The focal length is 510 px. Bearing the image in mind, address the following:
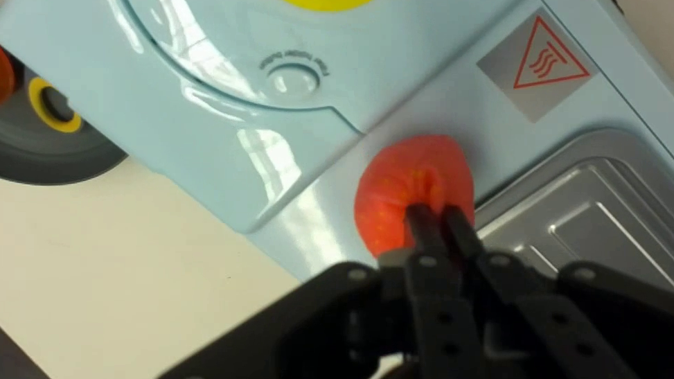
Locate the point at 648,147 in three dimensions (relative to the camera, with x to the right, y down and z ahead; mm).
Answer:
(126, -17, 204)

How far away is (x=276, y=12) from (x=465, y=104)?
8.1cm

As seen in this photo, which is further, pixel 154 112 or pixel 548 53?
pixel 154 112

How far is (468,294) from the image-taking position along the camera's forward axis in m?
0.130

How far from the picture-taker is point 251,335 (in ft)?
0.329

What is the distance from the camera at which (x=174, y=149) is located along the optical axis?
21.9 cm

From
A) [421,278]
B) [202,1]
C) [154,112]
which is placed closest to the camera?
[421,278]

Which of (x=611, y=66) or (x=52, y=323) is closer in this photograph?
(x=611, y=66)

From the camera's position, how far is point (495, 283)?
119 millimetres

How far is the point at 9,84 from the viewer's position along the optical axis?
0.418 metres

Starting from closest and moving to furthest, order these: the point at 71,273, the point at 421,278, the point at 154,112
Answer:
the point at 421,278
the point at 154,112
the point at 71,273

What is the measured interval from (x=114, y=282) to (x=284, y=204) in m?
0.410

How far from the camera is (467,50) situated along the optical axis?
0.622 ft

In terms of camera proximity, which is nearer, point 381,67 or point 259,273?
point 381,67

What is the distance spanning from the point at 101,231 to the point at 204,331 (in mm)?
161

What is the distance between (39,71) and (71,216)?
356 millimetres

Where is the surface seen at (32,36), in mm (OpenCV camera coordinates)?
(-121, -61, 200)

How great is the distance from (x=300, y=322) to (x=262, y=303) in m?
0.468

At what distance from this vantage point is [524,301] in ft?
0.342

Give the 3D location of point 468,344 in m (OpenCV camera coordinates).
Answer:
(0.024, 0.028, 0.092)

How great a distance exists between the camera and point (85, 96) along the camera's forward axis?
0.693 feet

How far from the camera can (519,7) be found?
0.181 metres

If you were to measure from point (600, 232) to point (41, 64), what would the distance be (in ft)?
0.818
